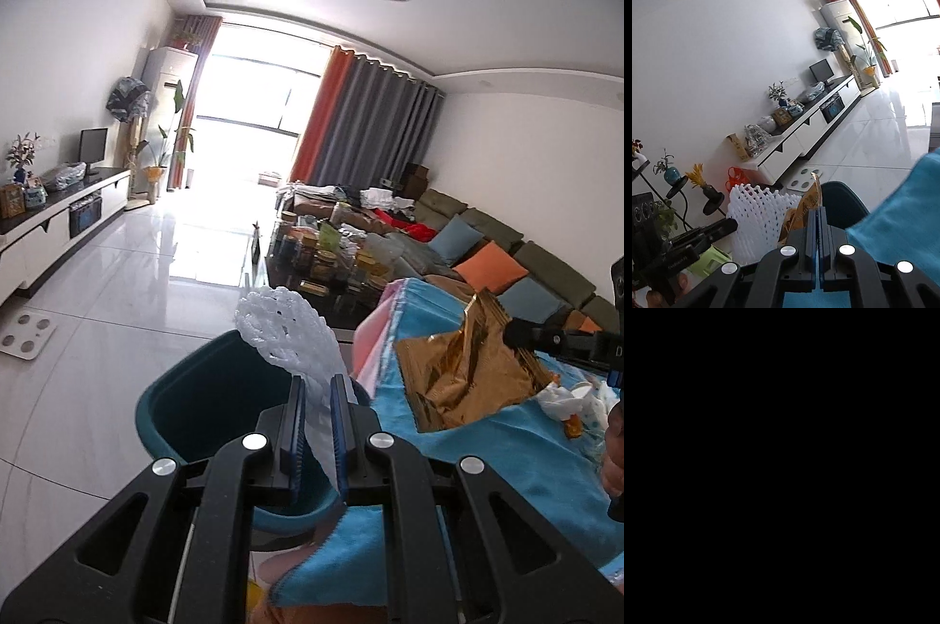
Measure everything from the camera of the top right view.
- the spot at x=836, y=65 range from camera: 287 cm
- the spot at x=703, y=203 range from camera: 156 cm
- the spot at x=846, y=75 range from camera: 270 cm
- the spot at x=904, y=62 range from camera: 284 cm
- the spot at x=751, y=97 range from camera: 195 cm
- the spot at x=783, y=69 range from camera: 221 cm
